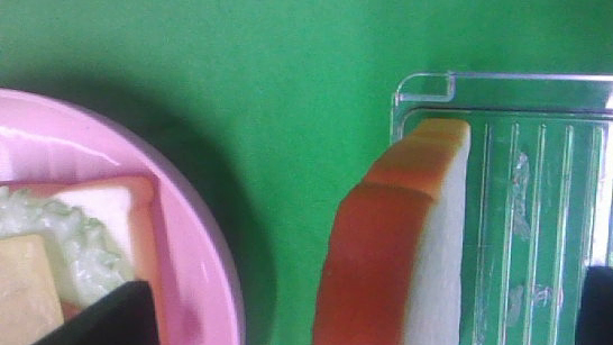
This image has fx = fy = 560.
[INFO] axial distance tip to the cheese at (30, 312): 0.102 meters.
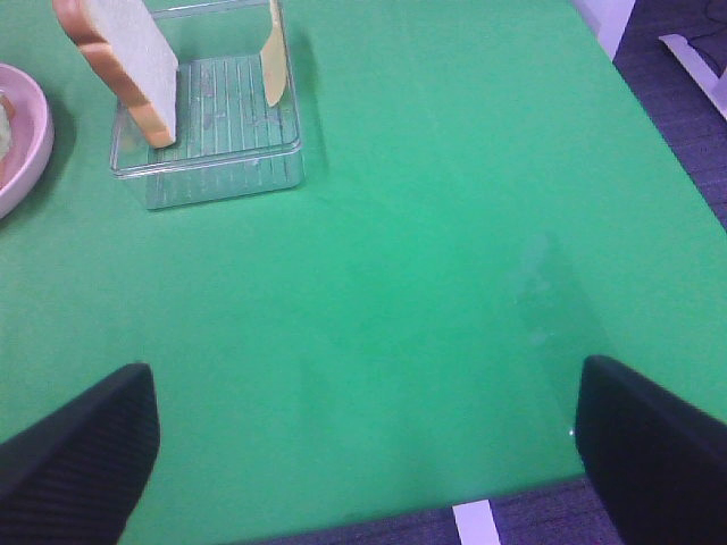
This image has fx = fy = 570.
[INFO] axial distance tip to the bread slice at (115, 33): 0.321 meters.
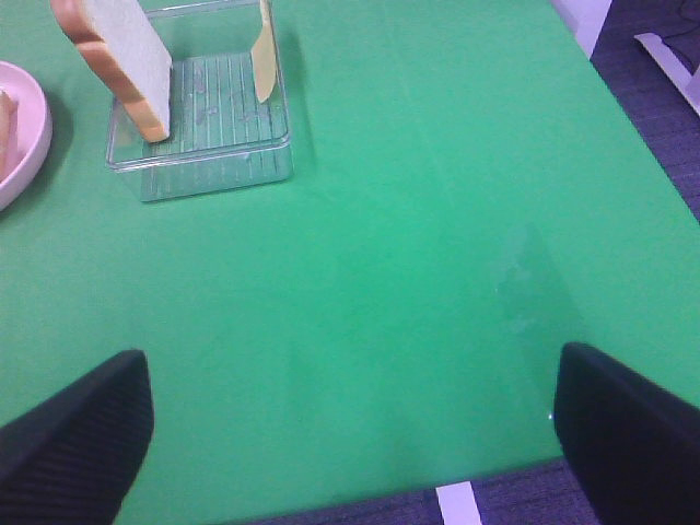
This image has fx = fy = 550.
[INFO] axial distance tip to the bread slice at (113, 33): 0.325 meters.
